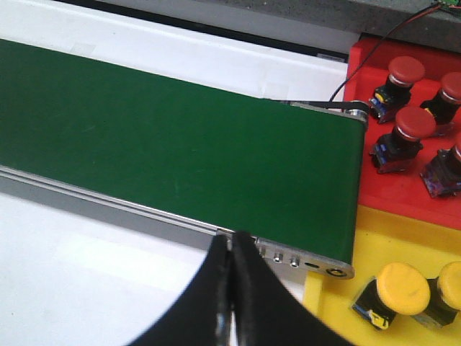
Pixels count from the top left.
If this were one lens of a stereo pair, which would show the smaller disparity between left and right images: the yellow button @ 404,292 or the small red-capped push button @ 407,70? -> the small red-capped push button
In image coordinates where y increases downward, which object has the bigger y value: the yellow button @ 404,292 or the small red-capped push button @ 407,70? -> the yellow button
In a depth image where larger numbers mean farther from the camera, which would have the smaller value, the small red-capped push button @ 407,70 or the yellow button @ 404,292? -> the yellow button
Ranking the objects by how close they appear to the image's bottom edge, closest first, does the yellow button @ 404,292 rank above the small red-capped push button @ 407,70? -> yes
